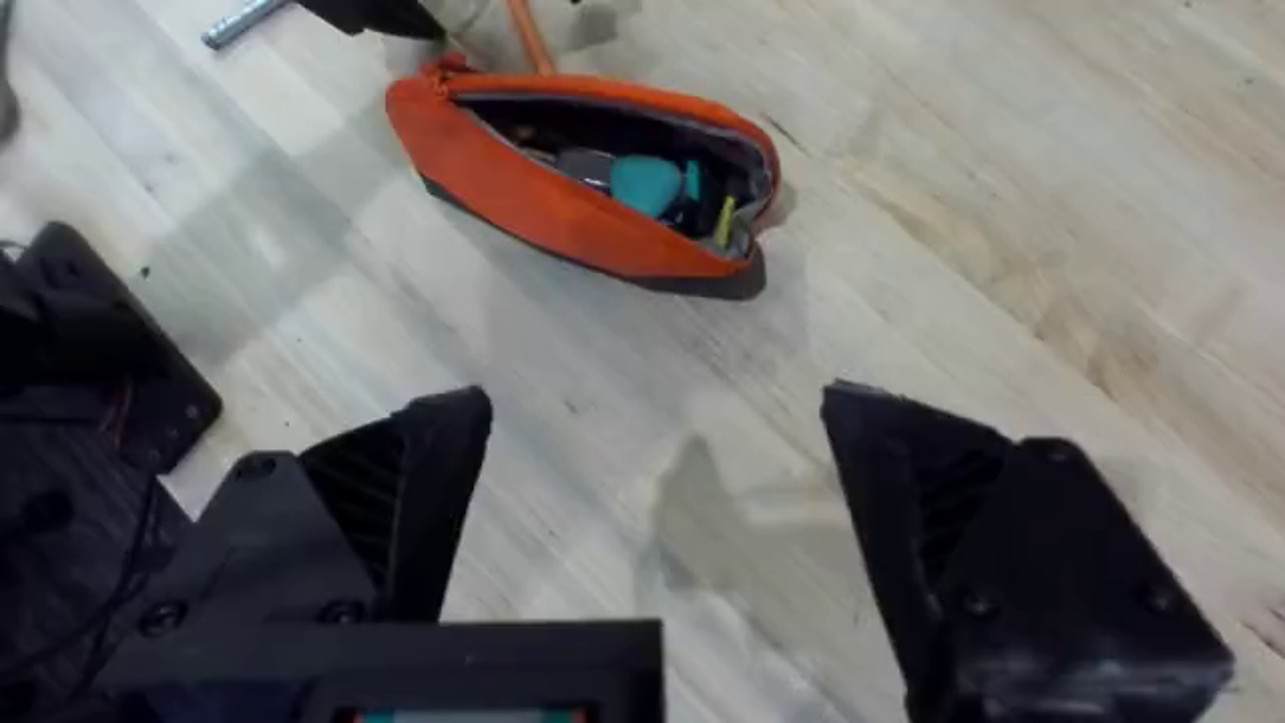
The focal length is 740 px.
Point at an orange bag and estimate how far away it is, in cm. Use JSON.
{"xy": [583, 191], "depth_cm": 36.9}
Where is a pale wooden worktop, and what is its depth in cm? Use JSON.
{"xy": [1045, 221], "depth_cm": 40.8}
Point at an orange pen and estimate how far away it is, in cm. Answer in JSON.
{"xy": [525, 33], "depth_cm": 47.4}
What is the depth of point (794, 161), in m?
0.439
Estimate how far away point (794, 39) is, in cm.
44.6
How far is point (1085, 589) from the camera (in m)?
0.109
